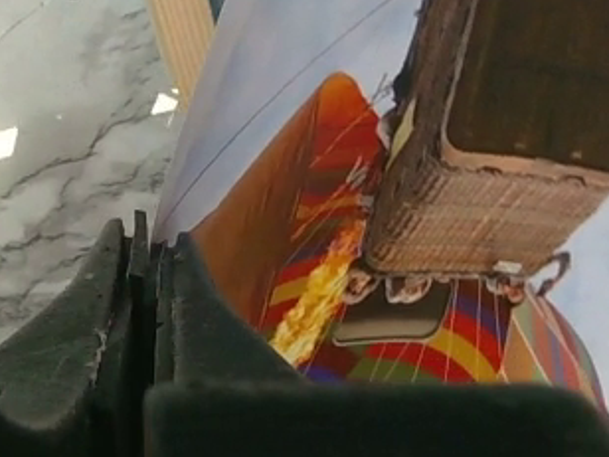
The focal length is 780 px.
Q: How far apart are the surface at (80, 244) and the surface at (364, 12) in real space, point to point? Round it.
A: Estimated: 13 cm.
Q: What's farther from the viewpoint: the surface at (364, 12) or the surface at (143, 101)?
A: My answer is the surface at (143, 101).
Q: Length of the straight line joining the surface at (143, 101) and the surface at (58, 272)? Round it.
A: I'd say 8 cm.
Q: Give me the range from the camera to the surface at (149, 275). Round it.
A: 11 cm or so.
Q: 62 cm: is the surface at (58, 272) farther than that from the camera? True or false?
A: False
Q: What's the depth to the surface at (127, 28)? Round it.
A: The surface at (127, 28) sits about 23 cm away.
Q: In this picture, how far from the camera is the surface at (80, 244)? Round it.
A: About 27 cm.
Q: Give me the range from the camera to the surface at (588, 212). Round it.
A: It's 26 cm away.
